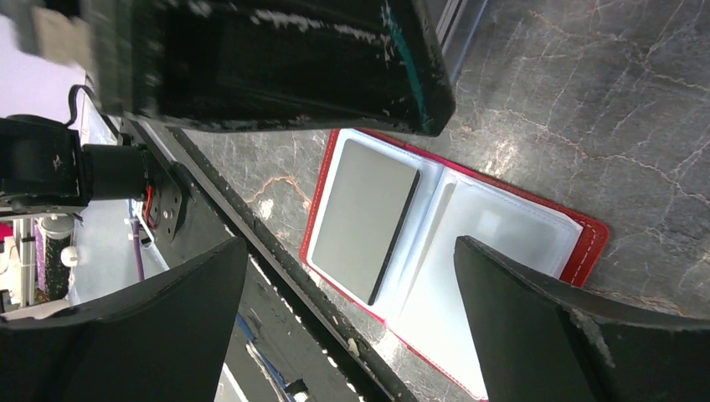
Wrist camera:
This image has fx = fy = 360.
Depth comparison of the spot at pixel (237, 46) and the spot at pixel (249, 333): the farther is the spot at pixel (249, 333).
Depth comparison of the spot at pixel (644, 49) and the spot at pixel (252, 331): the farther is the spot at pixel (252, 331).
Depth comparison of the spot at pixel (669, 292) and the spot at pixel (315, 139): the farther is the spot at pixel (315, 139).
The camera sees the spot at pixel (696, 126) at a depth of 4.9 in.
